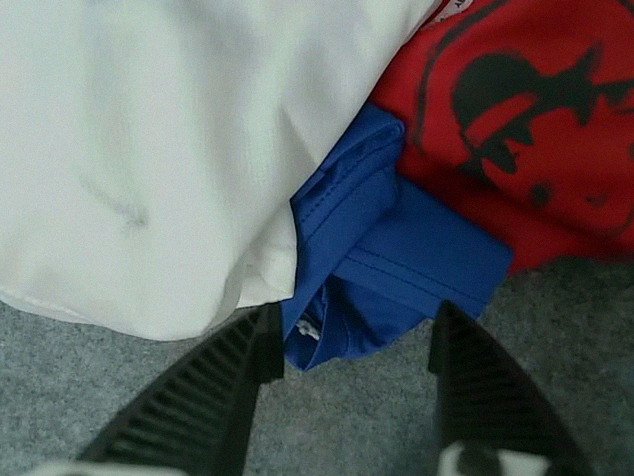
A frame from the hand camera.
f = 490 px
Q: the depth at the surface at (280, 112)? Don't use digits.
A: nineteen centimetres
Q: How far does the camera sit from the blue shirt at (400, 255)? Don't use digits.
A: twenty-two centimetres
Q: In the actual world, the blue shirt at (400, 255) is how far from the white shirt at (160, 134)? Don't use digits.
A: eleven centimetres
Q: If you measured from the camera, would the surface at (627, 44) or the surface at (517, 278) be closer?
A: the surface at (627, 44)
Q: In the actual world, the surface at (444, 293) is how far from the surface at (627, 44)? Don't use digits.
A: twelve centimetres
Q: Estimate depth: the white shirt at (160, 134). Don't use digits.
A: eighteen centimetres
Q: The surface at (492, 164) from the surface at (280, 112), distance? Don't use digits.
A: nine centimetres
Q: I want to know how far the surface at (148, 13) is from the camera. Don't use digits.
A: nineteen centimetres
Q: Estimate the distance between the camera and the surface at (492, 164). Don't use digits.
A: twenty-one centimetres
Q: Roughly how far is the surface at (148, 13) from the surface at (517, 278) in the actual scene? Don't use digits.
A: twenty-one centimetres
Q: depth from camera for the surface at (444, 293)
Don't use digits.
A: twenty-two centimetres
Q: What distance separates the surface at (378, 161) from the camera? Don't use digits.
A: twenty-one centimetres
